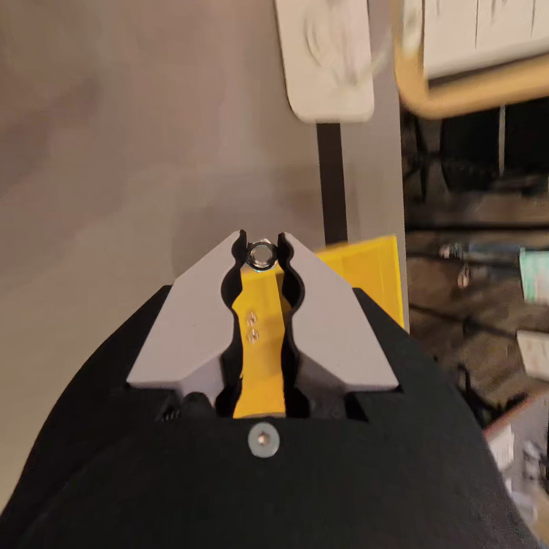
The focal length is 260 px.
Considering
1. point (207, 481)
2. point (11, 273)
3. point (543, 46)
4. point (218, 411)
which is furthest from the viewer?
point (218, 411)

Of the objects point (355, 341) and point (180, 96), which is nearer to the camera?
point (355, 341)

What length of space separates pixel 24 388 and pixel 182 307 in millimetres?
340

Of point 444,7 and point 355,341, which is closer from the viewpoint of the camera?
point 355,341

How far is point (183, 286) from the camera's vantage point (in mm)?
93

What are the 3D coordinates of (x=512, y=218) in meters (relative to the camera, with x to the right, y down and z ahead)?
(2.450, -0.586, 2.784)

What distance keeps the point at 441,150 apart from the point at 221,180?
1.603 meters

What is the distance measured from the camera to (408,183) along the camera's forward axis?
2.066m

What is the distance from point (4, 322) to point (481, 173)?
1999 mm

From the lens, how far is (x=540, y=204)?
298.5 centimetres

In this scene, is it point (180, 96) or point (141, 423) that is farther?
point (180, 96)

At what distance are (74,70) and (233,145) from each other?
0.187 meters

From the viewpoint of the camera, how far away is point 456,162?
1399mm

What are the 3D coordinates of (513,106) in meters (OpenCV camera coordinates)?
(1.345, -0.953, 1.488)

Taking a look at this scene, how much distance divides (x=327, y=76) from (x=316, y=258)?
0.415 m

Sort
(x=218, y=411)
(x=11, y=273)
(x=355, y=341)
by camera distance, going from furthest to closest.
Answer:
1. (x=218, y=411)
2. (x=11, y=273)
3. (x=355, y=341)

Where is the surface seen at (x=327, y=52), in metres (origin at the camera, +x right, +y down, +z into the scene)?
(0.078, -0.334, 0.378)

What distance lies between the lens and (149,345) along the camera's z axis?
0.072 metres

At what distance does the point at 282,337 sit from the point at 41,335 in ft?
1.018

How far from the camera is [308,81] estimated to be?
378mm

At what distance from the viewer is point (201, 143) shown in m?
0.329

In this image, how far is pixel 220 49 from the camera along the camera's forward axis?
12.62 inches

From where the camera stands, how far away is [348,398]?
0.213 feet
